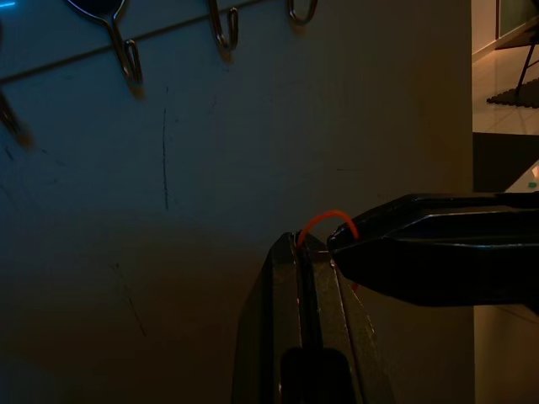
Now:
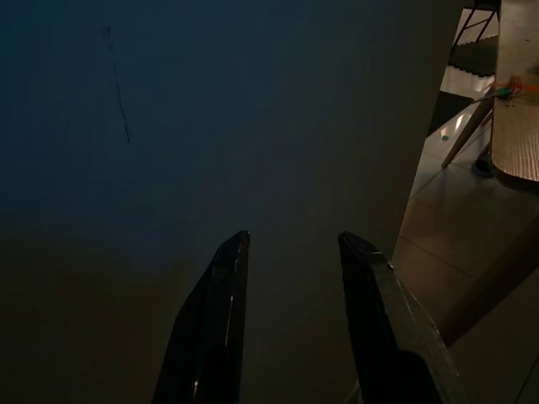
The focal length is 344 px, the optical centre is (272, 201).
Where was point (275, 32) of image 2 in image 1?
[269, 213]
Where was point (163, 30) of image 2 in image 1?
[159, 258]
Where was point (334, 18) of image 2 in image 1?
[330, 177]
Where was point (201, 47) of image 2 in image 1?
[197, 255]
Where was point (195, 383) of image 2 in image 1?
on the gripper
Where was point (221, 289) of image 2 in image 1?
on the gripper
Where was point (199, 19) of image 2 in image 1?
[190, 236]
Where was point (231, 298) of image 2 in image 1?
on the gripper
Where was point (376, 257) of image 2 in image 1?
on the gripper
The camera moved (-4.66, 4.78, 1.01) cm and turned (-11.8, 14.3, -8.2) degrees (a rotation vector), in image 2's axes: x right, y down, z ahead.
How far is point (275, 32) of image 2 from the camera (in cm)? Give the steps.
In image 1: (269, 213)
Lens distortion: small
Corrected for the turn = (269, 213) rotated by (11.8, -14.3, 8.2) degrees = (184, 134)
Disparity in y = 134 - 32 = 102 px
Pixels from centre = 134 - 201 = -67 px
Depth = (focal length * move down - pixels from centre * move ahead) / disparity = (344 * 4.78 - (-67) * 1.01) / 102 = (1644.32 - (-67.67)) / 102 = 1711.99 / 102 = 16.8 cm
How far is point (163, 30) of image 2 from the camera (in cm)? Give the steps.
In image 1: (159, 258)
Lens distortion: small
Corrected for the turn = (159, 258) rotated by (11.8, -14.3, 8.2) degrees = (52, 164)
Disparity in y = 164 - 30 = 134 px
Pixels from centre = 164 - 201 = -37 px
Depth = (focal length * move down - pixels from centre * move ahead) / disparity = (344 * 4.78 - (-37) * 1.01) / 134 = (1644.32 - (-37.37)) / 134 = 1681.69 / 134 = 12.5 cm
